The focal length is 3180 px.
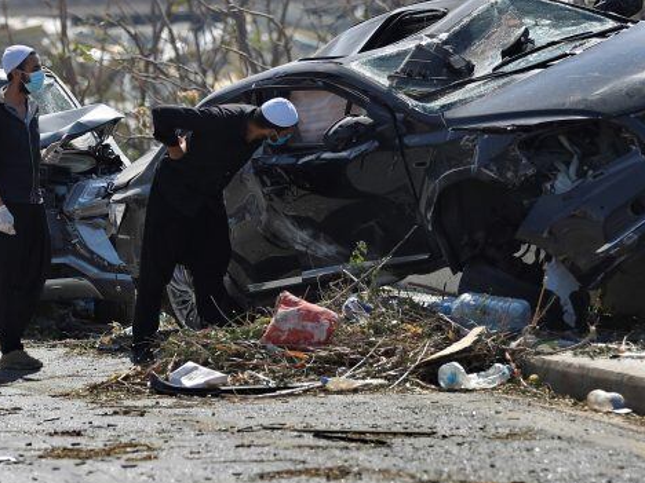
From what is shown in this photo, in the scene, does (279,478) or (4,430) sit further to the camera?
(4,430)

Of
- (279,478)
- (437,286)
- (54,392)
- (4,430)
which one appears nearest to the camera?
(279,478)

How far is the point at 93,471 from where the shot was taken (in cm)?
1156

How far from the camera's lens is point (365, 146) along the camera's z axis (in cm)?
1776

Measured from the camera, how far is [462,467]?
1134 centimetres

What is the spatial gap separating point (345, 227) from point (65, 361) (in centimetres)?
217

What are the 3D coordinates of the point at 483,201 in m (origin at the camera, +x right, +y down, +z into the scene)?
(0.86, -0.22, 17.16)

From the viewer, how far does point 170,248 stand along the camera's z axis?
59.7ft

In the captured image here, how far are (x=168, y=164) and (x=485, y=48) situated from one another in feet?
7.19

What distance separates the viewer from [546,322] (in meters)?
16.8

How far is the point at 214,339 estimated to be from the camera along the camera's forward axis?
16.4 meters

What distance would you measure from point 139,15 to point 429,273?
24.9 meters

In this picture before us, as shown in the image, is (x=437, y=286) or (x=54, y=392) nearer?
(x=54, y=392)

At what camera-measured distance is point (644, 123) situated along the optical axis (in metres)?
16.4

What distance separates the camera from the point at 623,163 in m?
16.3

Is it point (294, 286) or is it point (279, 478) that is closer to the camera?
point (279, 478)

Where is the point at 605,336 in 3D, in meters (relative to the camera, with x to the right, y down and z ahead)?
(1.51, 0.51, 17.02)

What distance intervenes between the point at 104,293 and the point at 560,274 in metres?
6.03

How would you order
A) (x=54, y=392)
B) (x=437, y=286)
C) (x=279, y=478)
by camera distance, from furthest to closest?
(x=437, y=286) → (x=54, y=392) → (x=279, y=478)

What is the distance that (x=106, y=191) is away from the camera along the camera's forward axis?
2186 centimetres

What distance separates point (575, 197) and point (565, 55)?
2.28 m

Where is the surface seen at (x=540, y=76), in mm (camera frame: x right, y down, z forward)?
(1201, -909, 17510)

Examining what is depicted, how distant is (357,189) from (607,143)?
1.89 metres
